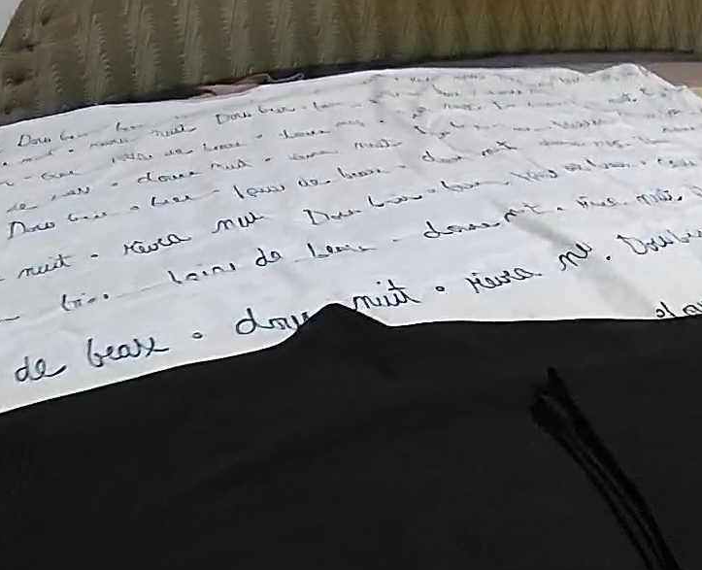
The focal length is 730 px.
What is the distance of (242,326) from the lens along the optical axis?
1.109 feet

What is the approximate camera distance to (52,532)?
20.0cm

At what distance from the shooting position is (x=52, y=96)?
102.6 cm

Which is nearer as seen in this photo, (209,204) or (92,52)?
(209,204)

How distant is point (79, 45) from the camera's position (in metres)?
1.018

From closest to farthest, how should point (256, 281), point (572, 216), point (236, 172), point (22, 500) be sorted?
point (22, 500) < point (256, 281) < point (572, 216) < point (236, 172)

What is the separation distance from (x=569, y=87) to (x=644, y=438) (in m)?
0.697

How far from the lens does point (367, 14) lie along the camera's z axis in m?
1.205

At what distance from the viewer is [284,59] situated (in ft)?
3.841

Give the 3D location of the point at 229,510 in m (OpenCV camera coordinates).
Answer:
(-0.037, 0.070, 0.216)

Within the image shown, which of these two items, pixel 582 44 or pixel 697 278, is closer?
pixel 697 278

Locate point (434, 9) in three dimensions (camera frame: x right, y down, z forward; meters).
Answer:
(0.168, -0.500, 1.254)

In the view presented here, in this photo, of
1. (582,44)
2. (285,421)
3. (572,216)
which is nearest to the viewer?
(285,421)

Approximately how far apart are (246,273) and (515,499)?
0.699 ft

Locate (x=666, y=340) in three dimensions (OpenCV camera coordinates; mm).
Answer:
(141, 19, 301)

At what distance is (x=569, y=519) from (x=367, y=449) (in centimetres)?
7.3

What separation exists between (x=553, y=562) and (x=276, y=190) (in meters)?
0.364

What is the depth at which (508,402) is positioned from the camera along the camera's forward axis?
27.0 cm

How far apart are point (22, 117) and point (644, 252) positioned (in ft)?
3.064

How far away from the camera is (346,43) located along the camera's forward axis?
3.967 ft

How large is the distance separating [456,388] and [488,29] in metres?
1.191

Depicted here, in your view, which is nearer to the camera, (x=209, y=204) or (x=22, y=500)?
(x=22, y=500)

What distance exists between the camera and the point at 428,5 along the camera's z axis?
124.5 centimetres
